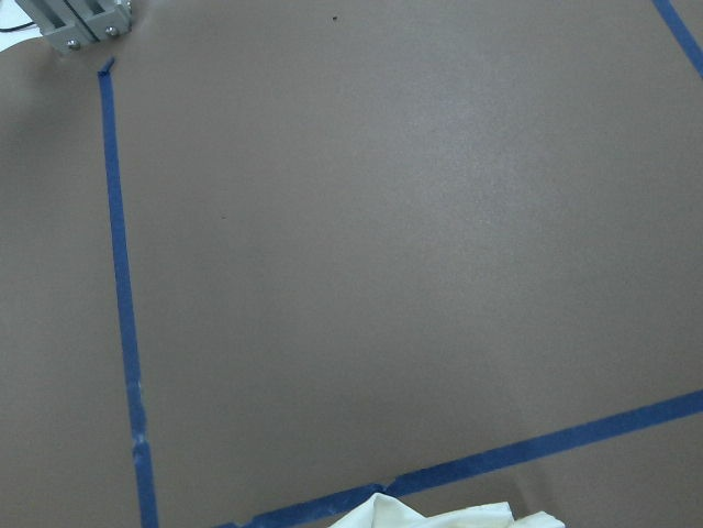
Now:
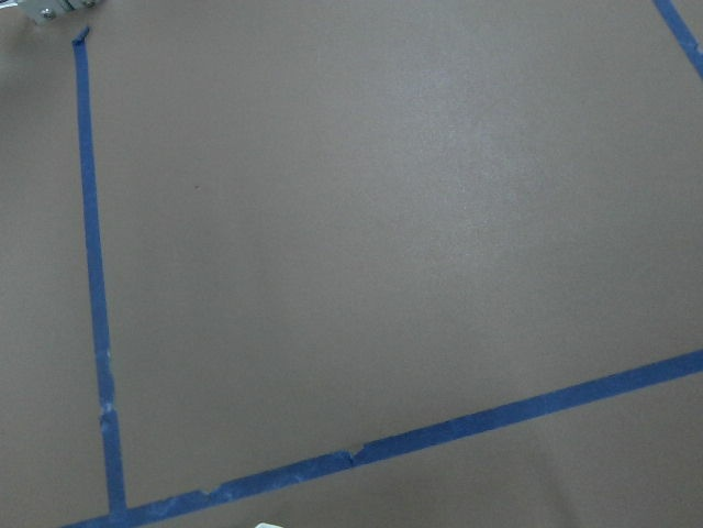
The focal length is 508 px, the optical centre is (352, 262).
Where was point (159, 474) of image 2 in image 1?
[193, 507]
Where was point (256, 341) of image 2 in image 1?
[286, 373]
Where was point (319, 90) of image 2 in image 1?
[342, 121]
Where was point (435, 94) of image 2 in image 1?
[458, 124]
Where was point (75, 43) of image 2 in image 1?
[100, 74]
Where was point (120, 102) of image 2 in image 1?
[146, 134]
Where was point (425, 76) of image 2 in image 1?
[448, 107]
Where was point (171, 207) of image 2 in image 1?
[199, 238]
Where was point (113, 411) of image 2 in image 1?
[145, 443]
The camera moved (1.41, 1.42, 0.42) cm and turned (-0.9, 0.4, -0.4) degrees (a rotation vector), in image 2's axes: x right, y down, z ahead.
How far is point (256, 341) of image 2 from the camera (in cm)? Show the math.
Match in image 1: (286, 373)
Lens distortion: small
Corrected for the turn = (286, 373) rotated by (0.9, -0.4, 0.4) degrees = (282, 364)
Disparity in x = 282 - 256 = 26 px
Pixels from centre = 282 - 352 = -70 px
Depth = (focal length × move right - pixels from centre × move ahead) / disparity = (508 × 1.41 - (-70) × 0.42) / 26 = (716.28 - (-29.4)) / 26 = 745.68 / 26 = 28.7 cm
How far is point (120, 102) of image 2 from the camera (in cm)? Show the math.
Match in image 1: (146, 134)
Lens distortion: small
Corrected for the turn = (146, 134) rotated by (0.9, -0.4, 0.4) degrees = (142, 124)
Disparity in x = 142 - 120 = 22 px
Pixels from centre = 142 - 352 = -210 px
Depth = (focal length × move right - pixels from centre × move ahead) / disparity = (508 × 1.41 - (-210) × 0.42) / 22 = (716.28 - (-88.2)) / 22 = 804.48 / 22 = 36.6 cm
